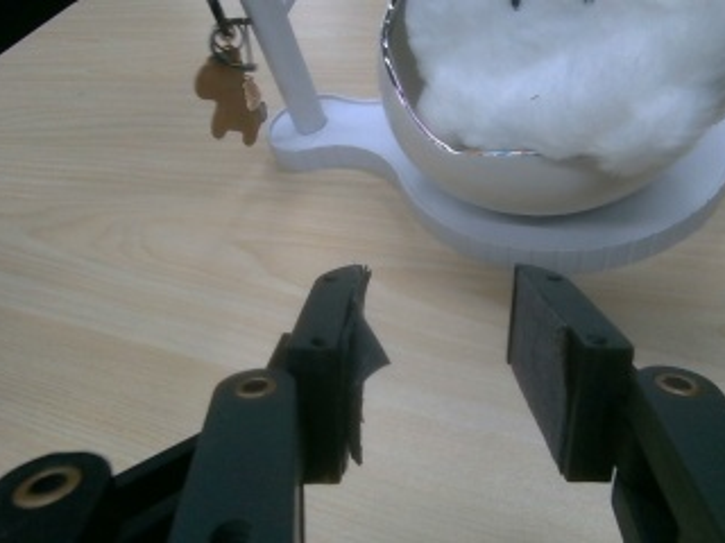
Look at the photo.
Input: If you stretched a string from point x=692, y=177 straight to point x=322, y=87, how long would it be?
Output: Around 0.247 meters, point to point.
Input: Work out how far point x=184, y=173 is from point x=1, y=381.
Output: It comes to 0.155 meters.
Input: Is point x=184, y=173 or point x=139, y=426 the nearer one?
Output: That would be point x=139, y=426.
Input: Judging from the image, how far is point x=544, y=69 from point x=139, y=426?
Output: roughly 0.214 meters
